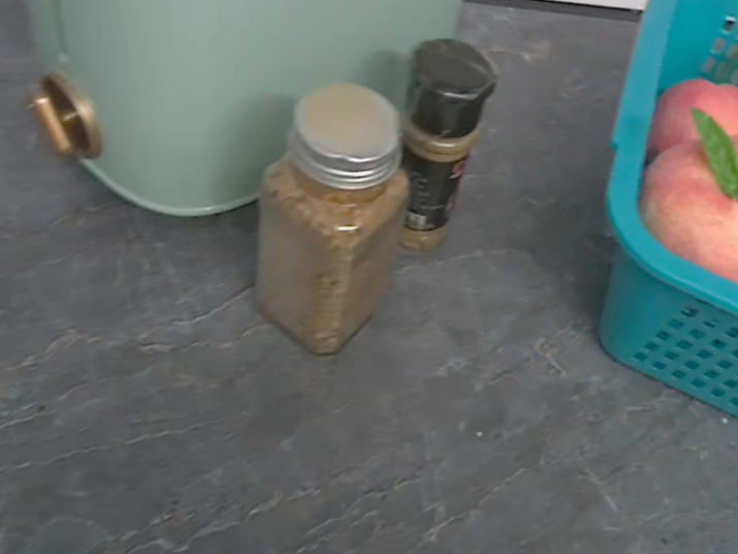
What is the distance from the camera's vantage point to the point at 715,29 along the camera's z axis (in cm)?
42.3

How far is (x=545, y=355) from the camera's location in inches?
14.06

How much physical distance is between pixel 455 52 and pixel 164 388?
0.190m

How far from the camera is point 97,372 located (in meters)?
0.320

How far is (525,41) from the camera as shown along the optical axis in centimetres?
51.6

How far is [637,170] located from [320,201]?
13.9 cm

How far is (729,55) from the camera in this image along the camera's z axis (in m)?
0.427

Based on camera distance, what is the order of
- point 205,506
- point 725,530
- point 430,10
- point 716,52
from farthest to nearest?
point 716,52 > point 430,10 > point 725,530 > point 205,506

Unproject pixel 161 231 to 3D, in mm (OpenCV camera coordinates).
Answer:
(-101, -23, 366)

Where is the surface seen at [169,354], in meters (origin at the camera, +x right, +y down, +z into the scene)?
(-0.086, 0.031, 0.329)

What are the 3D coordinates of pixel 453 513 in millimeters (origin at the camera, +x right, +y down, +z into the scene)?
(39, 95, 306)

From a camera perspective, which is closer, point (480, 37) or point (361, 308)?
point (361, 308)

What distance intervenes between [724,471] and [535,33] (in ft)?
1.106

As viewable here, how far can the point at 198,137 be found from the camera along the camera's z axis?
31.6 centimetres

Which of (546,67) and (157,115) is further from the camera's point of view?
(546,67)

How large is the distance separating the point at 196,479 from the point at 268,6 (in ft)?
0.601

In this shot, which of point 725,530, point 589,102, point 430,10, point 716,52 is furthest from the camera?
point 589,102

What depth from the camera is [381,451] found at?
0.317 m

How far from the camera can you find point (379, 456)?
31.6 centimetres

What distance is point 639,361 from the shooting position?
1.139 feet

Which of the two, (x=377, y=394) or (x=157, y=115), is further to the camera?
(x=377, y=394)

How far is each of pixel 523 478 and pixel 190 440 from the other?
14.7cm

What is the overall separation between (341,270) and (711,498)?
0.684 feet
